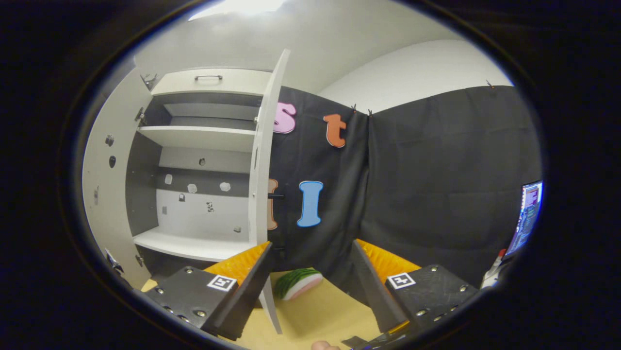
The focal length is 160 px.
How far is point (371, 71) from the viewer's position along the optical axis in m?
1.388

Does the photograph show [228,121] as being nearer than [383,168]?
Yes

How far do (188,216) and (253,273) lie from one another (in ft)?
2.313

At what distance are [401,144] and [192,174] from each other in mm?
1212

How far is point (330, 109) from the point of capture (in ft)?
3.353

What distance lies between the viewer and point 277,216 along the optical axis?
783 mm

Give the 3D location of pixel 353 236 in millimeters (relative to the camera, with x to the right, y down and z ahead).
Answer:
(292, 458, 977)

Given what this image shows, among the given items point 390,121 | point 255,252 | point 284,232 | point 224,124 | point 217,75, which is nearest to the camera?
point 255,252

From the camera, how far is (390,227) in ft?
2.696

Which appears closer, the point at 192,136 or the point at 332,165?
the point at 192,136

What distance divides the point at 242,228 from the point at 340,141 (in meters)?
0.840

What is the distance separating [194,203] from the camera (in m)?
0.562

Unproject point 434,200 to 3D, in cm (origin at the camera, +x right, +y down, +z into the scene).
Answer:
(66.7, 13.5, 63.5)

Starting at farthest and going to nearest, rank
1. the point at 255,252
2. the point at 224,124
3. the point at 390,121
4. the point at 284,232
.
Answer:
the point at 390,121 → the point at 284,232 → the point at 224,124 → the point at 255,252

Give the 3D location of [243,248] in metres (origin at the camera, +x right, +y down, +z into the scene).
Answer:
(-0.282, 0.327, 0.540)

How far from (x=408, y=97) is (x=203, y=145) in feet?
4.923

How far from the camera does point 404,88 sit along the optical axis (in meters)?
0.997

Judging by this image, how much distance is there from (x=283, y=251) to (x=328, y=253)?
1.013 feet

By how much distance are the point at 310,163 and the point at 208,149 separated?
21.85 inches

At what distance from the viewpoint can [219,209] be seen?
2.047ft

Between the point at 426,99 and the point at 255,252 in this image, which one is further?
the point at 426,99

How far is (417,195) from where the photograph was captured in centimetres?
73.0

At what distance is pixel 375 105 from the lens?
50.06 inches
